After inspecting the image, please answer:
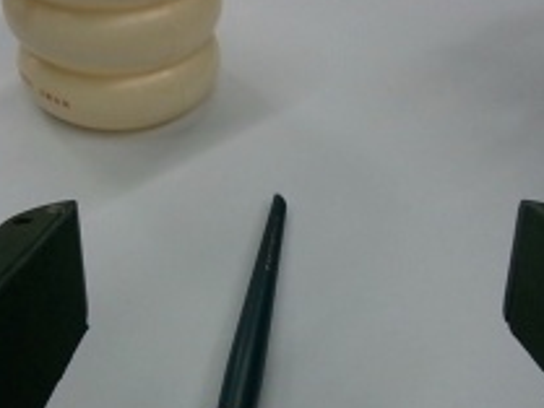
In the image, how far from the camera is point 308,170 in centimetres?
27.5

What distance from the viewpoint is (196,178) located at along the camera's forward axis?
264mm

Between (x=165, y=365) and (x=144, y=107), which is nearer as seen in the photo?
(x=165, y=365)

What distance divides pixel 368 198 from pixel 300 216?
0.036 metres

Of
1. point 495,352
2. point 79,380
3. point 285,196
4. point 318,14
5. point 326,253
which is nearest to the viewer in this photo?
point 79,380

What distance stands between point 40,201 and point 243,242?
0.091m

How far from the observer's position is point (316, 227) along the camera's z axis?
0.249m

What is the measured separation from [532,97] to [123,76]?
0.778 feet

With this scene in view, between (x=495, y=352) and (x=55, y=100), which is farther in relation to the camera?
(x=55, y=100)

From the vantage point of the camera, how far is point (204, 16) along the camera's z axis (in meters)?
0.259

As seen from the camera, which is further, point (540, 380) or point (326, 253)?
point (326, 253)

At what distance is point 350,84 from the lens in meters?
0.330

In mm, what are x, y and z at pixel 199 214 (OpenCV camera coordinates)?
(-32, 4, 248)

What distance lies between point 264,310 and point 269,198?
65mm

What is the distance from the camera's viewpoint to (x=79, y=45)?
0.779ft

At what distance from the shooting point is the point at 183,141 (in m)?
0.281

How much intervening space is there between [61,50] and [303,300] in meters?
0.148

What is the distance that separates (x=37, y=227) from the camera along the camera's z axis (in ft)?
0.274

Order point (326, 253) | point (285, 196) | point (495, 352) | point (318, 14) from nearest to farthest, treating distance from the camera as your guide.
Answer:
point (495, 352), point (326, 253), point (285, 196), point (318, 14)

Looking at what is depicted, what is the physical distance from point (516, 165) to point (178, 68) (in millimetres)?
177

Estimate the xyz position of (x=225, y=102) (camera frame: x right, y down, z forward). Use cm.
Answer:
(-2.6, -5.5, 30.7)

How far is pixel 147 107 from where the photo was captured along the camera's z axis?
263mm

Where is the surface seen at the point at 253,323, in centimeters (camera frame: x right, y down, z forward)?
(-0.7, 4.3, 20.3)
